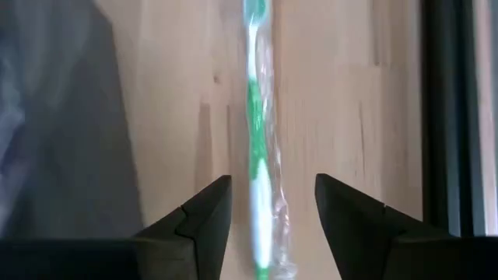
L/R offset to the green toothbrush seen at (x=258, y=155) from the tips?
7 mm left to line up with the green toothbrush seen at (x=258, y=155).
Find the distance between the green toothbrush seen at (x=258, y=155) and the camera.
That's 159 mm.
